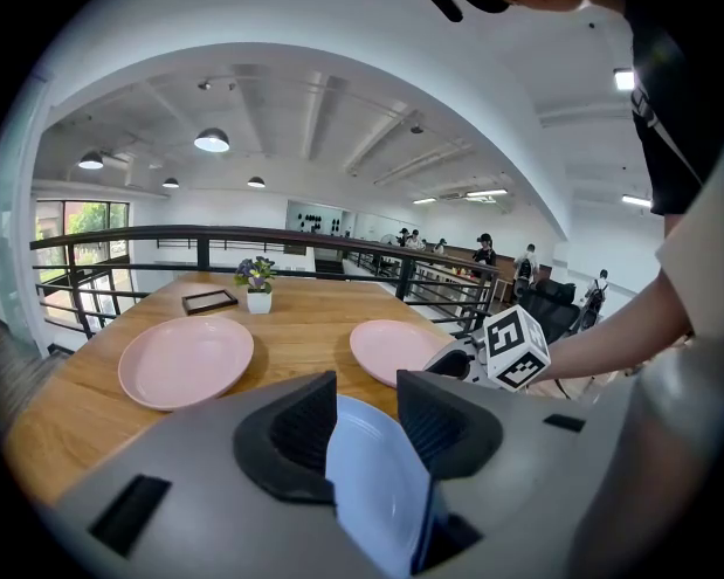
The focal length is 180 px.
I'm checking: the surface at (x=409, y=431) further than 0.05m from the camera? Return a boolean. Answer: True
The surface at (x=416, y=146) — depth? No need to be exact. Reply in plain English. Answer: 3.41m from the camera.
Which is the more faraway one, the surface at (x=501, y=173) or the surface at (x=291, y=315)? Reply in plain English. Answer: That's the surface at (x=501, y=173).
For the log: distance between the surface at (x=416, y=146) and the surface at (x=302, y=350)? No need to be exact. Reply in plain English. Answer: They're about 4.90m apart.
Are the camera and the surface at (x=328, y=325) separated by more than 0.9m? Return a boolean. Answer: False
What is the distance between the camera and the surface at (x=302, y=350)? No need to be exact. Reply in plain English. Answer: Its depth is about 0.36m.
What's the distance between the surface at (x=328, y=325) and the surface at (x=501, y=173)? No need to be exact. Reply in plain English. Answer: Best guess: 5.06m.
